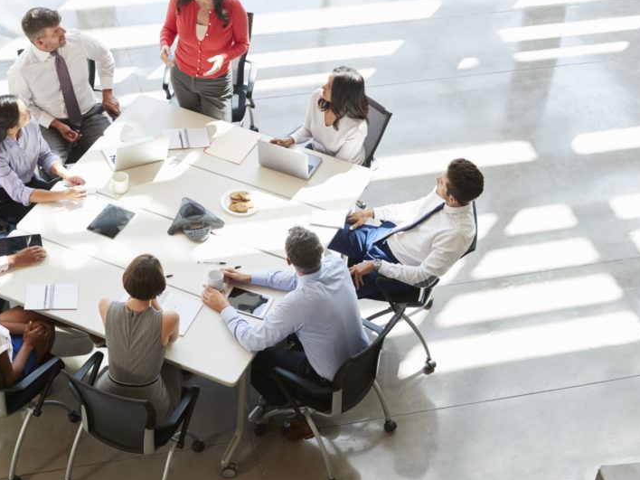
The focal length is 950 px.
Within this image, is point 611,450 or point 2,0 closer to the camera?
point 611,450

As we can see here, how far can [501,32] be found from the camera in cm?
786

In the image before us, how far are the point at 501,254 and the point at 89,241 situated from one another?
8.64 feet

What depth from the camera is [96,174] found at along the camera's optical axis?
206 inches

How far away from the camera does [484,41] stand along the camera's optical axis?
7.76 m

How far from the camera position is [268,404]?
16.3 ft

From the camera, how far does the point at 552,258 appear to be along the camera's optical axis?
6096mm

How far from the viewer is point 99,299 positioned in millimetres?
4591

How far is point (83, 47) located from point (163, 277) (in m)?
2.24

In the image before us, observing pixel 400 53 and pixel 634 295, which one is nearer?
pixel 634 295

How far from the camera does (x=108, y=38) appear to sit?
739 cm

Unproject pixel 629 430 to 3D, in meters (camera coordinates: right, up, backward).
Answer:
(1.66, -1.02, -5.20)

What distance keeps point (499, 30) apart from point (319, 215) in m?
3.49

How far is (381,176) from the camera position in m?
6.51

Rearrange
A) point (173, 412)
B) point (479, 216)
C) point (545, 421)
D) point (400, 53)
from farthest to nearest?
point (400, 53) > point (479, 216) > point (545, 421) > point (173, 412)

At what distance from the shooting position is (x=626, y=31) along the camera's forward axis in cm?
795

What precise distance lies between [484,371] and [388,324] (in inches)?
52.8

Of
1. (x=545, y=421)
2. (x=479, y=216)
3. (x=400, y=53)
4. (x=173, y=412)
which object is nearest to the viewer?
(x=173, y=412)

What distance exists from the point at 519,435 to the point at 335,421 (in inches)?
38.5

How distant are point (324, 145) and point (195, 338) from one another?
1.65 metres

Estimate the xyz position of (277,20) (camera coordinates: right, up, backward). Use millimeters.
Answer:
(-344, 1796, -7742)

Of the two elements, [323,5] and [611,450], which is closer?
[611,450]

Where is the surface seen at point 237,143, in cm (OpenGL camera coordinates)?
(-48, 56, -554)
